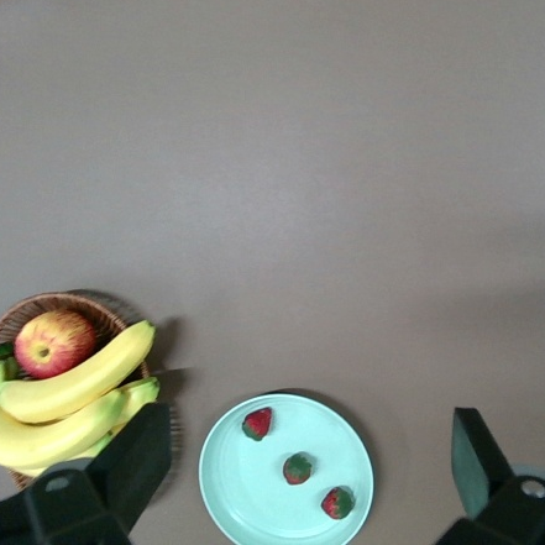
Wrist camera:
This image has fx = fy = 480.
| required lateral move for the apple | left |
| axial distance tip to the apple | 33.2 cm |
